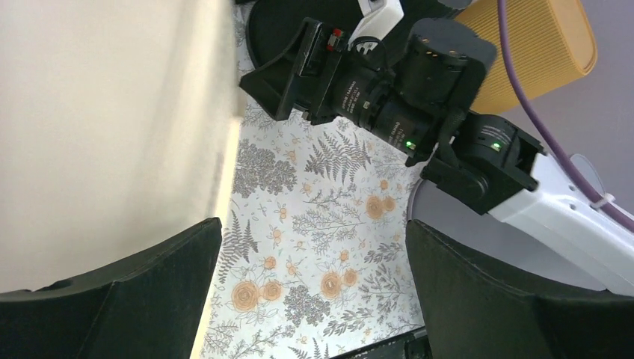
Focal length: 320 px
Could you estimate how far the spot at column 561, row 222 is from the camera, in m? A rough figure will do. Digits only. 0.27
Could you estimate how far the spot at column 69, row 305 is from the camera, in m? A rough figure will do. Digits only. 0.06
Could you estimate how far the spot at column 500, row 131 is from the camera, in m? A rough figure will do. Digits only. 0.29
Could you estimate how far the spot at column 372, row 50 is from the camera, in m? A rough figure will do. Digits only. 0.30
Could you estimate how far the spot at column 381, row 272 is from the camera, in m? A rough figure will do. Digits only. 0.59
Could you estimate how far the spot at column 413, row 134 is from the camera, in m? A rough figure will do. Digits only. 0.30
